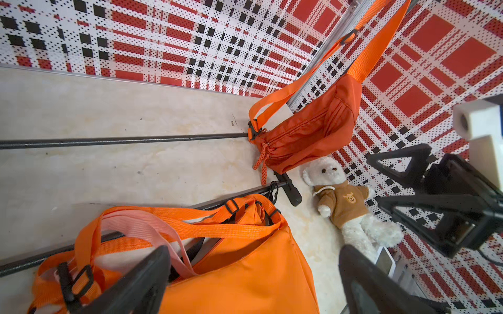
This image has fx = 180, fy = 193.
- Is the bag seen at <252, 275> less than 10 centimeters from the gripper's fingertips?
A) No
B) Yes
- A)
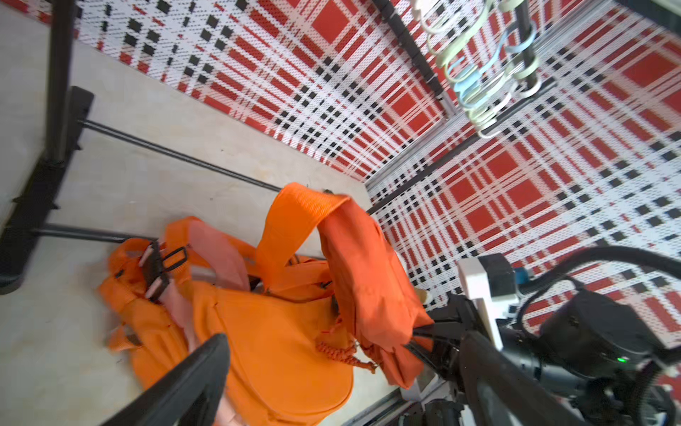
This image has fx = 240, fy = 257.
- Is the orange backpack seen at <284, 329> less than 50 centimeters from the gripper's fingertips?
A) Yes
B) No
- A)
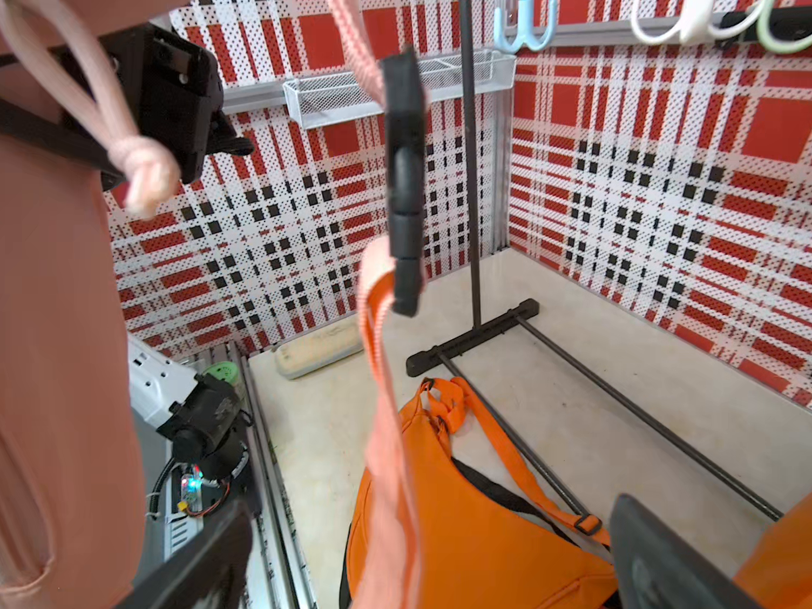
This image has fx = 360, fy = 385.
- Is the bag seen at <511, 586> less than 80 centimeters from the gripper's fingertips?
A) Yes
B) No
- A)
